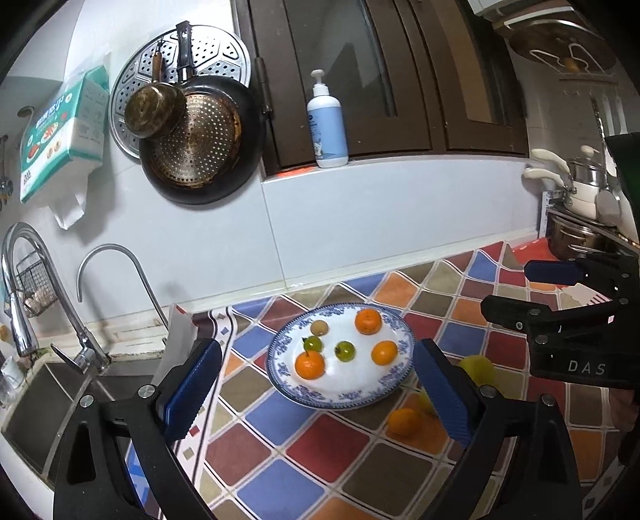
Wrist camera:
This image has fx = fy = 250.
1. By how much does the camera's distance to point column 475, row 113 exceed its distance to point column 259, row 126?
Subtracting the depth of point column 259, row 126 from that of point column 475, row 113 gives 8.9 centimeters.
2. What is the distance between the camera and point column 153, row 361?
The distance between the lens and point column 153, row 361 is 40.7 centimeters.
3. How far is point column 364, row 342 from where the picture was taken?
Point column 364, row 342 sits 35.7 centimeters from the camera.
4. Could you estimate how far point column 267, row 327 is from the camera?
From the viewpoint of this photo, point column 267, row 327 is 44.2 centimeters away.
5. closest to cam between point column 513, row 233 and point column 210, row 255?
Between point column 513, row 233 and point column 210, row 255, the one that comes first in depth is point column 210, row 255.
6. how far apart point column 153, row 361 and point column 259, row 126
Going straight from point column 153, row 361 to point column 259, row 126 covers 49.4 centimeters.
